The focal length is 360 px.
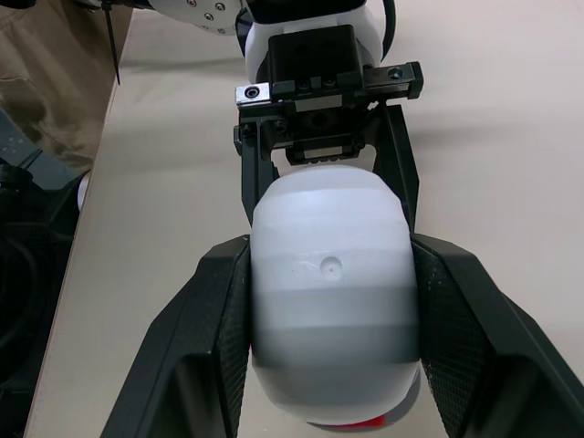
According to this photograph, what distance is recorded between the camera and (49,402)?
19.0cm

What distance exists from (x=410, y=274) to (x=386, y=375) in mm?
22

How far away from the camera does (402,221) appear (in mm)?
88

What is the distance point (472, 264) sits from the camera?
0.230 feet

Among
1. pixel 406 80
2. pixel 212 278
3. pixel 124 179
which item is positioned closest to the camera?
pixel 212 278

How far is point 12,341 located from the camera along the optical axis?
27.1 centimetres

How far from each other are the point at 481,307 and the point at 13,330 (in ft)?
1.09

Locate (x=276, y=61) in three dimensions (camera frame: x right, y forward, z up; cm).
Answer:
(-0.7, 13.8, 6.2)

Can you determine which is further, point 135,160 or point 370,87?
point 135,160

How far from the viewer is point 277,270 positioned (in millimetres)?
79

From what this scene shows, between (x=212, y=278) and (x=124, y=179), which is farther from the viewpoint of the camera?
(x=124, y=179)

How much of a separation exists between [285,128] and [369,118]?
36mm

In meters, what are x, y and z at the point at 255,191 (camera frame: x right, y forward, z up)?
(-0.015, 0.139, 0.011)

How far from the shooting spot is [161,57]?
0.912 ft

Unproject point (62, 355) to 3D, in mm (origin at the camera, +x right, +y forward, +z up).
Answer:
(-131, 200, -76)

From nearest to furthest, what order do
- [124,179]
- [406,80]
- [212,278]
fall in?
[212,278] < [406,80] < [124,179]

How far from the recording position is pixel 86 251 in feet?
0.74

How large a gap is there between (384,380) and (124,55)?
313 millimetres

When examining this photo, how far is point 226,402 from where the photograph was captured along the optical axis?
0.06 meters

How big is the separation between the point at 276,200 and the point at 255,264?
1.6cm

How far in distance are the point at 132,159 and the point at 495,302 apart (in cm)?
24.3

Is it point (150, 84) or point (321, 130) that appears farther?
point (150, 84)

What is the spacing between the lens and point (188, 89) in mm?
261
